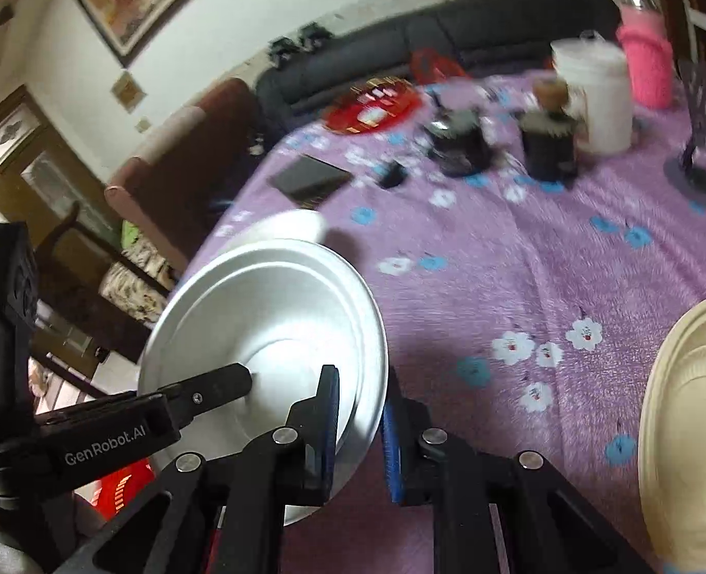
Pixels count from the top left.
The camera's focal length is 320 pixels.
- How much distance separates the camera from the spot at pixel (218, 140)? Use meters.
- 1.327 meters
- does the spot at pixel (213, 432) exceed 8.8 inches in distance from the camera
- Nope
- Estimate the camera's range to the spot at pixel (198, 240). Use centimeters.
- 128.7 centimeters
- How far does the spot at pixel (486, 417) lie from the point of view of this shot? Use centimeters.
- 16.1 centimeters
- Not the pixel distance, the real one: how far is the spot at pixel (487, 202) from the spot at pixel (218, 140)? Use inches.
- 57.8 inches
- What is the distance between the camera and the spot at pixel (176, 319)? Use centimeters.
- 15.9 centimeters
